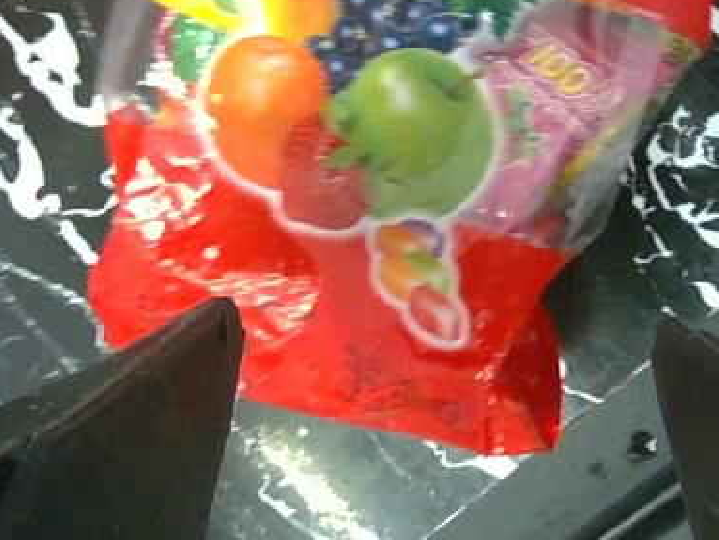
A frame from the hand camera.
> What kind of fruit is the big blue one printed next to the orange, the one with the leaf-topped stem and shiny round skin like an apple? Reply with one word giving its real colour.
Green
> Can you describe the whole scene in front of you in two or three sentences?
A shiny, crinkled plastic bag with a red lower part and pictures of fruit lies on a dark surface with white marble-like veins. Part of the bag looks see-through, with pink packaging marked 100 visible near the top right. Dark gripper fingers reach in from the lower left and right edges.
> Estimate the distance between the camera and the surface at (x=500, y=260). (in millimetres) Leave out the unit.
147
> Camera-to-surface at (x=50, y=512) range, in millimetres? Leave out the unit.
86
